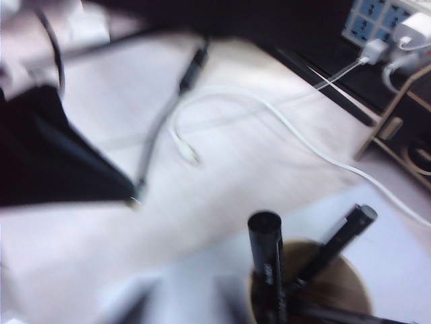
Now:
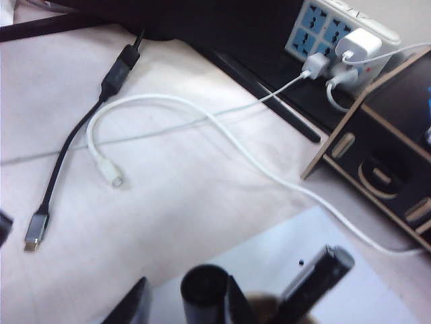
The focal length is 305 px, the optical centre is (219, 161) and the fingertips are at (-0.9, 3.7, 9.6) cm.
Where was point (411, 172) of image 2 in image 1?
out of view
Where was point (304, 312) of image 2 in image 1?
[335, 251]
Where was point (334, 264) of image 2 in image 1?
[360, 216]
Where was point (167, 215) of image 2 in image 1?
[233, 187]
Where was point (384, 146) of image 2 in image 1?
[430, 129]
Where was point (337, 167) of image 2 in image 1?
[387, 149]
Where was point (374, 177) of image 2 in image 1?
[420, 157]
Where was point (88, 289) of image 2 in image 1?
[175, 237]
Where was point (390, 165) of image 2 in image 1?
out of view
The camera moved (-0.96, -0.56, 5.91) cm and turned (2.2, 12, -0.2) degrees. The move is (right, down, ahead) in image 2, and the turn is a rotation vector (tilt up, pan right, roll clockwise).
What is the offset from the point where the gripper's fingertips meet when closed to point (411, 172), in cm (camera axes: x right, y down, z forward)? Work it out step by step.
Match in image 1: out of view, so can't triangulate
Depth ≈ 24.9 cm
Right of the camera ≈ 15.5 cm
Down from the camera ≈ 0.9 cm
Offset = (right, down, depth) - fingertips = (15.5, 0.9, 24.9) - (-0.9, 3.7, 9.6) = (16.4, -2.8, 15.3) cm
Between the fingers? no
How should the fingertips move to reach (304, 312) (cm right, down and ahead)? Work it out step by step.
Match in image 1: (335, 251)
Lens distortion: small
With the camera's turn undone = (335, 251) rotated by (-2.2, -12, 0.2) degrees = (267, 259)
Disparity in y = 259 - 312 = -53 px
Pixels from centre = 259 - 161 = 98 px
Depth = (focal length * move down - pixels from centre * move ahead) / disparity = (305 * (-0.56) - 98 * 5.91) / (-53) = (-170.8 - 579.18) / (-53) = -749.98 / (-53) = 14.2 cm
Right of the camera = (x - centre x) * depth / focal length = (304 - 219) * 14.2 / 305 = 4.0 cm
Down from the camera = (y - centre y) * depth / focal length = (312 - 161) * 14.2 / 305 = 7.0 cm
Offset = (right, down, depth) - fingertips = (4.0, 7.0, 14.2) - (-0.9, 3.7, 9.6) = (4.9, 3.3, 4.6) cm
Between the fingers? no
